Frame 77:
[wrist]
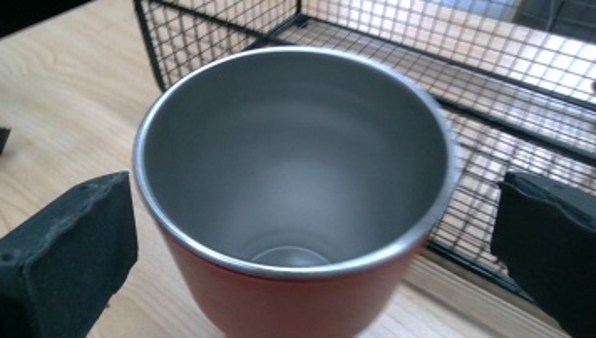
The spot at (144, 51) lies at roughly 36.4cm from the camera.
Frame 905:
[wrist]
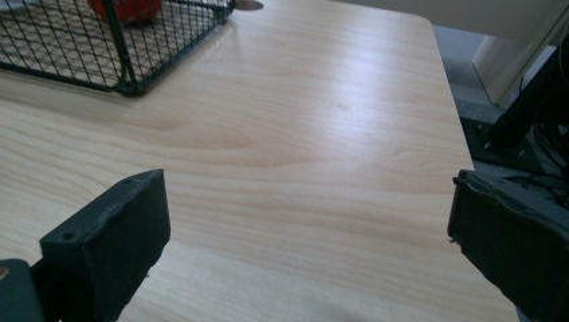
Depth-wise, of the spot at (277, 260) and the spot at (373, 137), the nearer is the spot at (277, 260).
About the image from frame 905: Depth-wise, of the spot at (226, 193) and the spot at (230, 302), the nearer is the spot at (230, 302).
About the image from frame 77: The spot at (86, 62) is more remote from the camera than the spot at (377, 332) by 16.0cm.
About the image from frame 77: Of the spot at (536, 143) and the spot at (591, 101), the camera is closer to the spot at (536, 143).
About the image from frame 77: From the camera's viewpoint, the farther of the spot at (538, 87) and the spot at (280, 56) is the spot at (538, 87).
